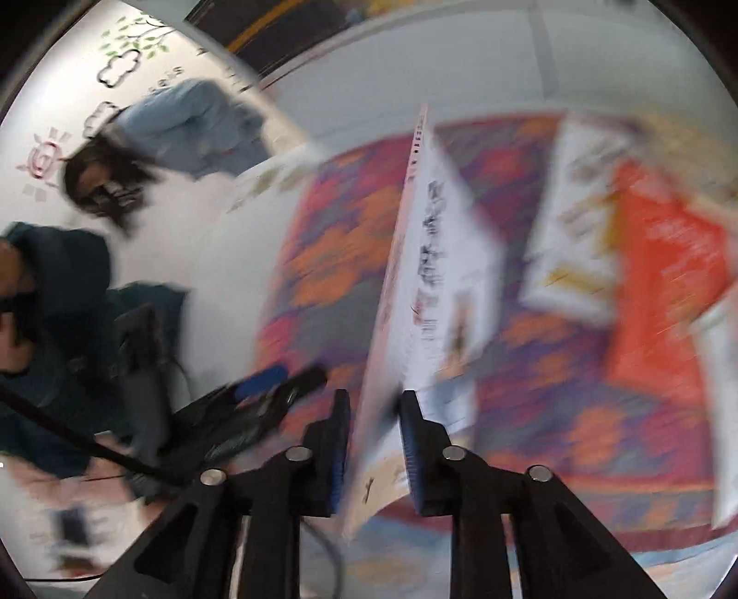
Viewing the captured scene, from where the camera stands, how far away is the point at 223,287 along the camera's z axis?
0.470 meters

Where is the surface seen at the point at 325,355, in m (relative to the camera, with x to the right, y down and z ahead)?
(-0.049, 0.036, 0.299)

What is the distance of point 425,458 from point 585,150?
1.057 ft

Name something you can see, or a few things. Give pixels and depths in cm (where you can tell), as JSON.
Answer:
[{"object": "patterned rug", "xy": [332, 258], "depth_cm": 32.9}, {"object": "thin white book", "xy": [434, 277]}]

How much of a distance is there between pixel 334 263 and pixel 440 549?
1.063ft

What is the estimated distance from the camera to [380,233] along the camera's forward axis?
30.5 cm

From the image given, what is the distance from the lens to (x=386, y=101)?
0.382 metres

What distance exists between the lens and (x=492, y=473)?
0.244ft

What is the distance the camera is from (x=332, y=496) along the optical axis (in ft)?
0.235

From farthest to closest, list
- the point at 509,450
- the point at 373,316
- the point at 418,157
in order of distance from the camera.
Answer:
the point at 373,316, the point at 509,450, the point at 418,157

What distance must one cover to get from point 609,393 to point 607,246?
122mm

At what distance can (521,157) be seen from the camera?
0.243m

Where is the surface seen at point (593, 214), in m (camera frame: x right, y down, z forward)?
(0.198, -0.096, 0.183)

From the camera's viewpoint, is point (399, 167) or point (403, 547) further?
point (399, 167)

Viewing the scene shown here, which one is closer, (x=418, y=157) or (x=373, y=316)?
(x=418, y=157)

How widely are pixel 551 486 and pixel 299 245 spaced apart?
0.372 m

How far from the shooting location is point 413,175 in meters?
0.132

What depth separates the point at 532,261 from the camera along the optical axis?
21.3cm
